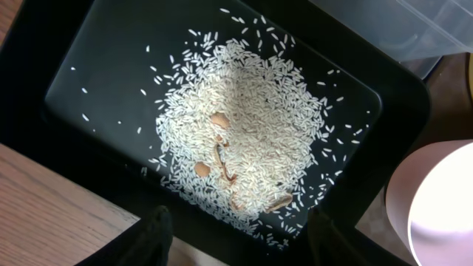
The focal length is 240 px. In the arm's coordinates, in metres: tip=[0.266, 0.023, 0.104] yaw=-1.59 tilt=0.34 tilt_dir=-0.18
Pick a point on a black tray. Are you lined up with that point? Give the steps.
Black tray: at (38, 41)
Where the gripper would land: (230, 158)
Gap right in the image ≈ -0.136 m
Gap up in the image ≈ 0.088 m
Image right, in the arm's axes = (cos(yaw), sin(yaw)) = (cos(-1.59), sin(-1.59)) = (-0.019, -1.000)
Image up, in the arm's axes = (-sin(yaw), cos(yaw)) = (1.000, -0.019)
Move = gap right × image right + gap up × image up = -0.136 × (-0.019, -1.000) + 0.088 × (1.000, -0.019) = (0.091, 0.134) m
Target = tip + move = (0.266, 0.023) + (0.091, 0.134) = (0.357, 0.157) m
Length of the move = √(0.091² + 0.134²) = 0.162 m
Lined up (within 0.02 m)? 0.162 ≥ 0.02, so no
